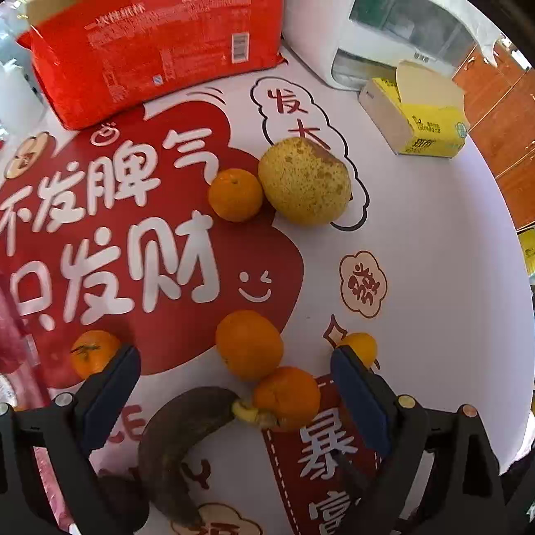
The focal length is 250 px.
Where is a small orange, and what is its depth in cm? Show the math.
Pixel: (235, 196)
Edges: (224, 219), (247, 171)
Apparent span = sqrt((247 - 224)^2 + (219 - 171)^2) = 53 px
Actual span: about 3.9 cm
Depth = focal length * actual span / apparent span = 250 * 3.9 / 53 = 18.4 cm
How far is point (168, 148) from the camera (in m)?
0.213
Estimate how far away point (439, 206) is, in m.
0.216
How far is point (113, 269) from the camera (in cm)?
18.8
